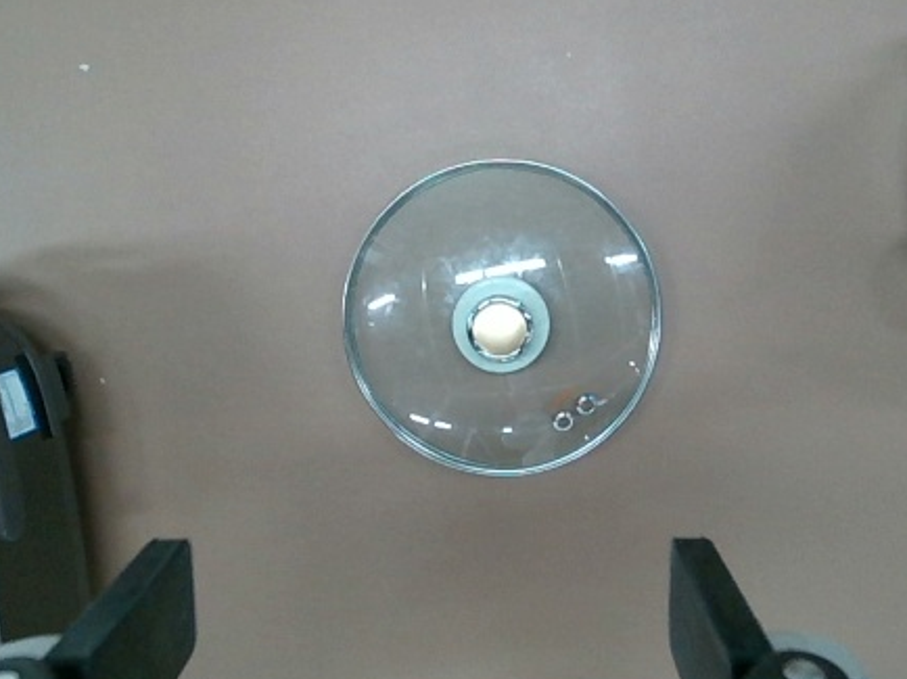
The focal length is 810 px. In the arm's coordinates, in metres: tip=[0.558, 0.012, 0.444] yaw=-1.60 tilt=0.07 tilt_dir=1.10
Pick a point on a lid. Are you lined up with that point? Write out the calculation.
Lid: pixel (500, 320)
Spot straight below the gripper: (507, 308)
Offset right in the picture ~ -0.005 m
Offset up in the picture ~ -0.008 m
Picture right, in the arm's axes = (cos(yaw), sin(yaw)) = (cos(-1.60), sin(-1.60)) = (-0.029, -1.000)
Picture up, in the arm's axes = (-sin(yaw), cos(yaw)) = (1.000, -0.029)
Move = offset right * picture right + offset up * picture up = -0.005 * (-0.029, -1.000) + (-0.008) * (1.000, -0.029) = (-0.008, 0.005) m
New position = tip + move = (0.558, 0.012) + (-0.008, 0.005) = (0.550, 0.017) m
Distance to move = sqrt((-0.008)**2 + 0.005**2) = 0.009 m
Lined up (within 0.02 m)? 0.009 < 0.02, so yes
